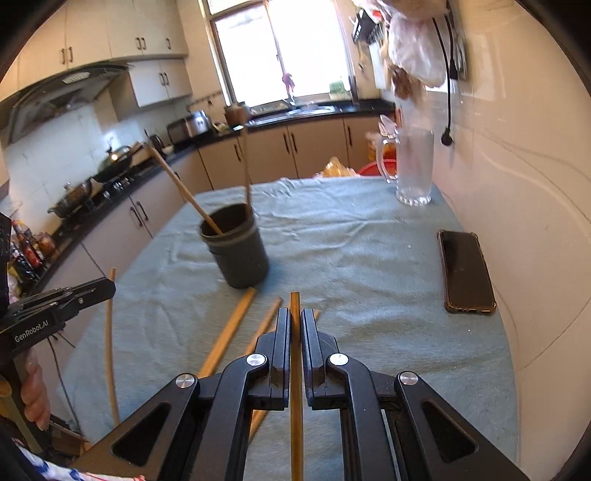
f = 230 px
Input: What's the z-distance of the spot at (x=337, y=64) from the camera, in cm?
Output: Approximately 137.8 cm
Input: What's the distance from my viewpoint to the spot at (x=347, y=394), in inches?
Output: Approximately 2.4 in
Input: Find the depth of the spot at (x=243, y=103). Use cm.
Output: Approximately 153.9 cm
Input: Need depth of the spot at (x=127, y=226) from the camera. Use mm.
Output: Approximately 968 mm
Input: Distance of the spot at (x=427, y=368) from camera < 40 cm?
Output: Yes
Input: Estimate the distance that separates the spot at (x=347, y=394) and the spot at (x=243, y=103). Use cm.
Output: Approximately 201.4 cm
